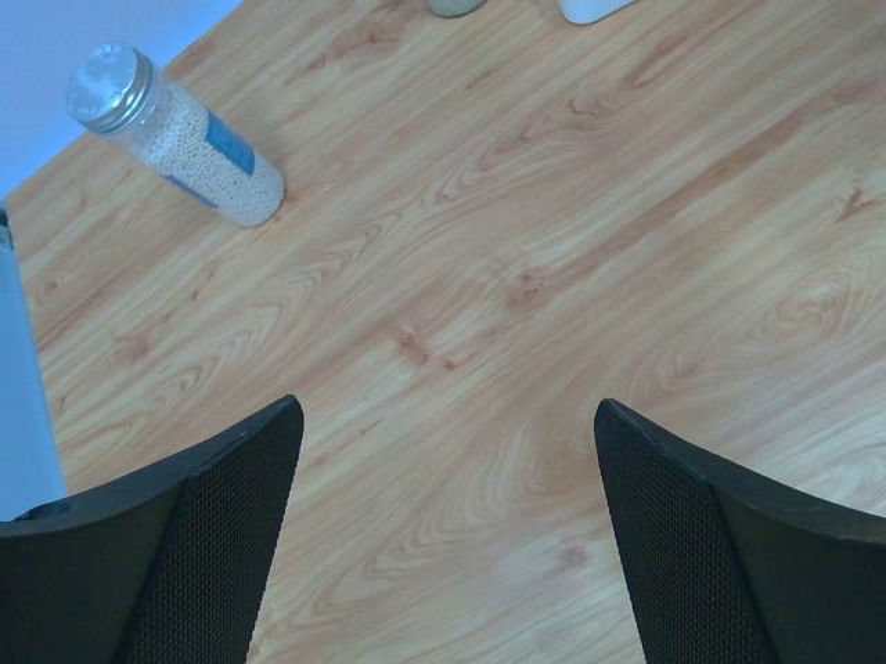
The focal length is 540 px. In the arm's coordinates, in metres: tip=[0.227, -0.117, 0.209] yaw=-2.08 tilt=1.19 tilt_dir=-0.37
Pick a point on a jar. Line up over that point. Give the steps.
Jar: pixel (125, 97)
Where the gripper would land: (561, 461)
Error right in the picture ≈ -0.223 m
Error up in the picture ≈ 0.207 m
Picture right, in the arm's axes = (cos(yaw), sin(yaw)) = (cos(-2.08), sin(-2.08)) = (-0.487, -0.873)
Picture up, in the arm's axes = (-sin(yaw), cos(yaw)) = (0.873, -0.487)
Move = error right × picture right + error up × picture up = -0.223 × (-0.487, -0.873) + 0.207 × (0.873, -0.487) = (0.289, 0.094) m
Goal = tip + move = (0.227, -0.117) + (0.289, 0.094) = (0.516, -0.023) m
Length of the move = √(0.289² + 0.094²) = 0.304 m
Lined up already (within 0.02 m)? 0.304 ≥ 0.02, so no
